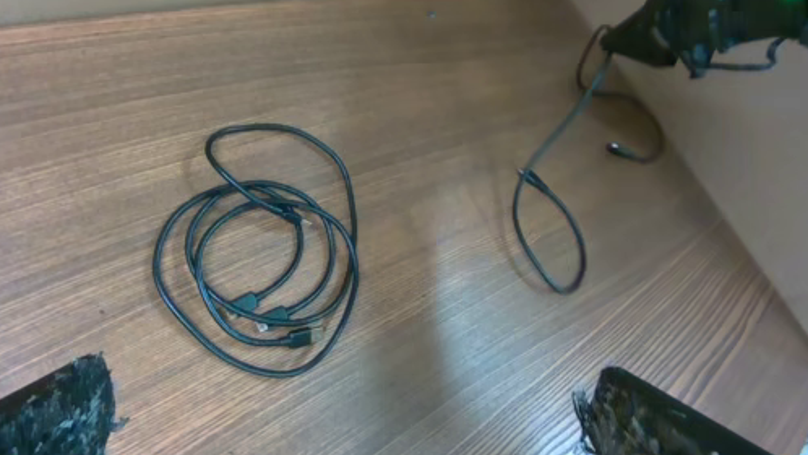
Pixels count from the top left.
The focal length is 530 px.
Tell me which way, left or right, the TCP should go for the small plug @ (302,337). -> left
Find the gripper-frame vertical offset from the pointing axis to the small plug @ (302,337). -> 8.8in down
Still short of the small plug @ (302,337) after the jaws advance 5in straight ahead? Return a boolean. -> true
